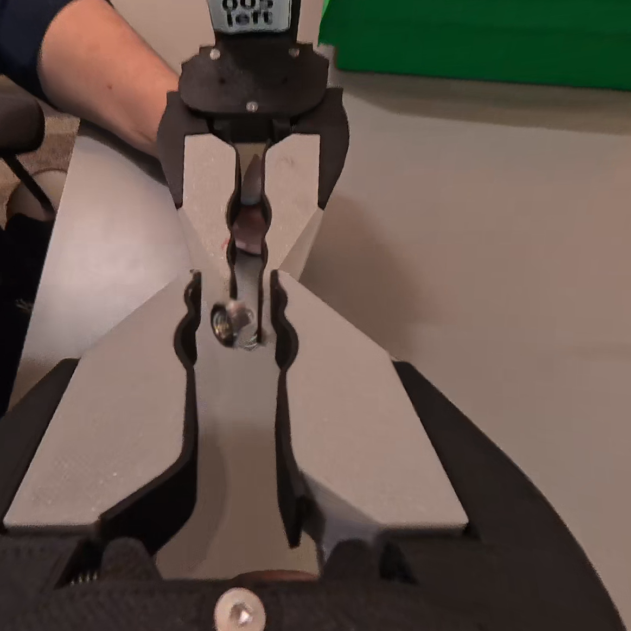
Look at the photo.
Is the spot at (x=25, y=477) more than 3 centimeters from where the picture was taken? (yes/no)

Yes

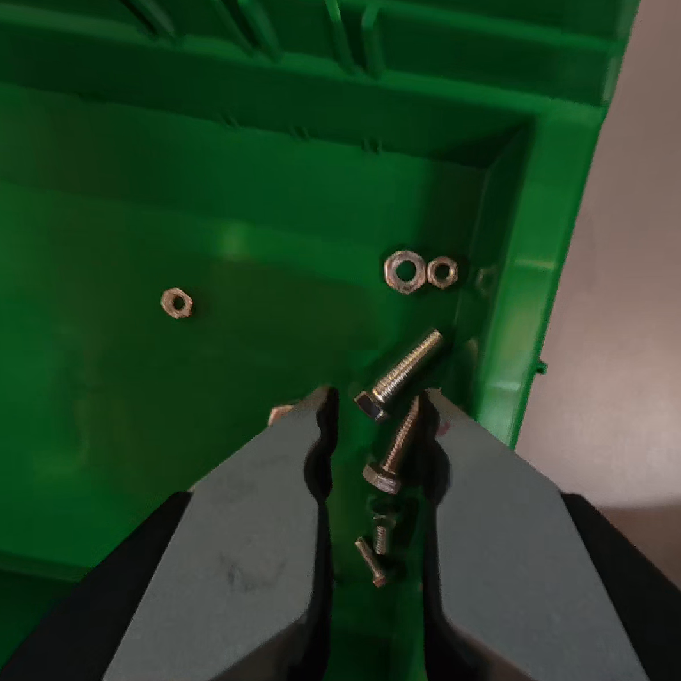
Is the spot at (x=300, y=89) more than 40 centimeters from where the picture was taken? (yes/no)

No

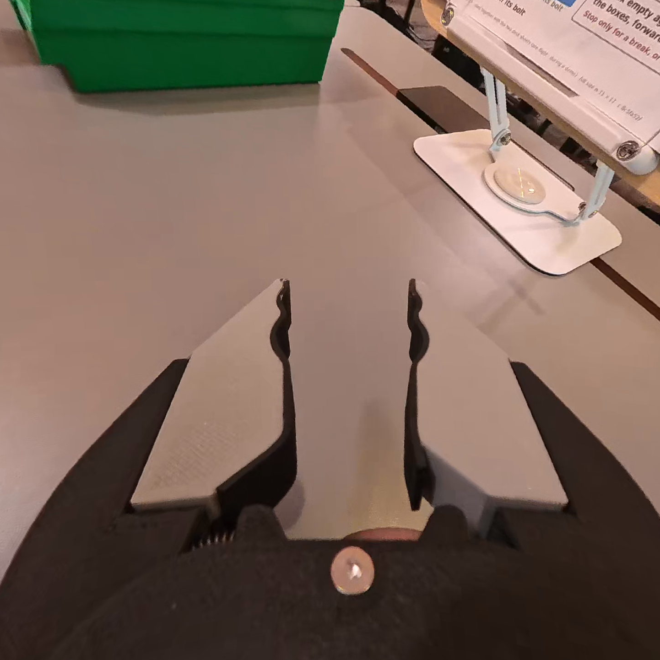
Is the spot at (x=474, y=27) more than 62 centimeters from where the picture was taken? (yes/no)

No

